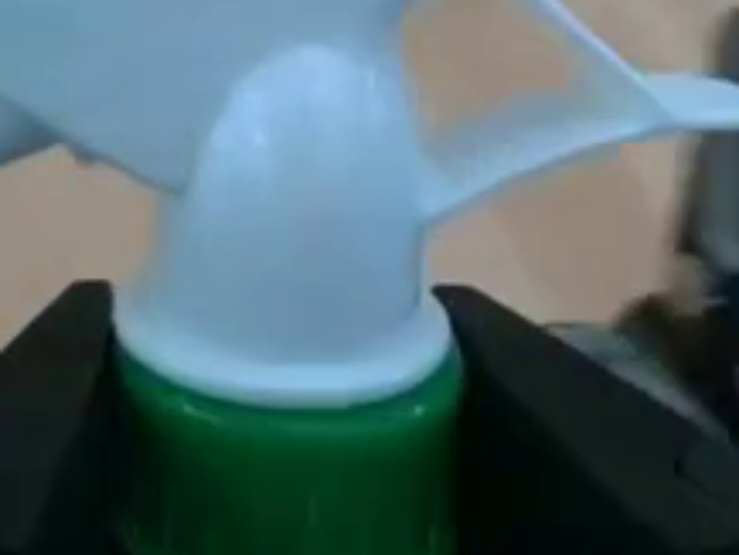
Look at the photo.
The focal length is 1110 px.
**is point (x=597, y=291) closer than 0.2 metres to the camera**
No

**Can you tell how far the green spray bottle at pixel (x=267, y=532) is from the camera (m)?**
Approx. 0.086 metres

**What's nearer the camera in this picture, point (x=49, y=161) or point (x=243, y=464)?**
Point (x=243, y=464)

